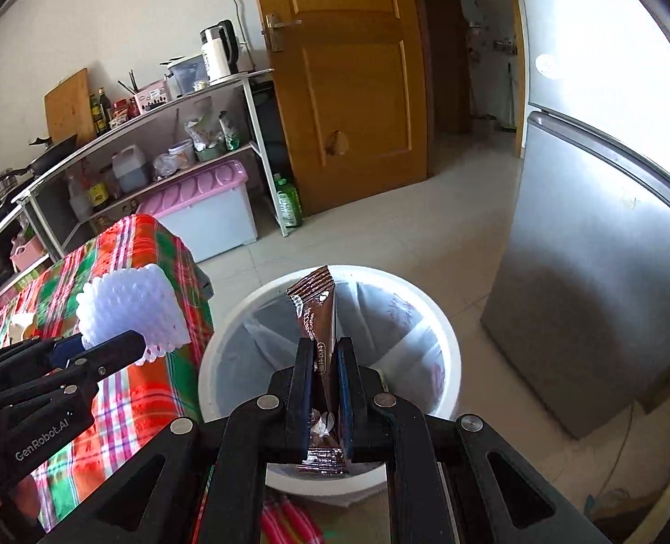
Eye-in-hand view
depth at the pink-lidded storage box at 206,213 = 104 cm
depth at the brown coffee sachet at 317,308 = 12 cm
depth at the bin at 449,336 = 23 cm
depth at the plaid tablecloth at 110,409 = 16 cm
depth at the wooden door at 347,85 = 104 cm
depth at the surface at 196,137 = 103 cm
